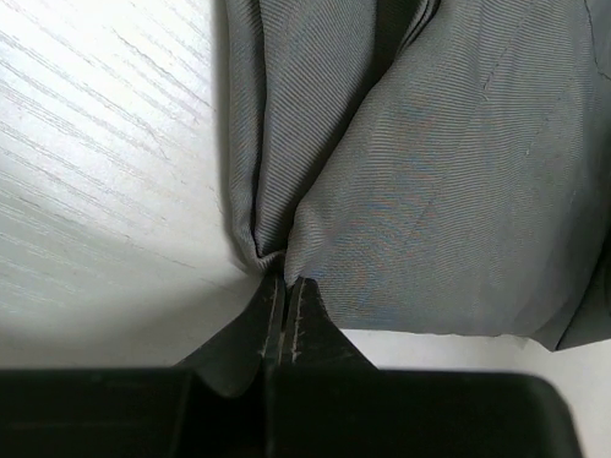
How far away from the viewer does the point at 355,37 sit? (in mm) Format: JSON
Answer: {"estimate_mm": 151}
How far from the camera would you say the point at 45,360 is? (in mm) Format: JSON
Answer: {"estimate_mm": 115}
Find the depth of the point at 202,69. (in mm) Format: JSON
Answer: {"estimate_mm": 126}
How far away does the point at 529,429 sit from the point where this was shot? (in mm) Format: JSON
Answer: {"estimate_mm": 31}
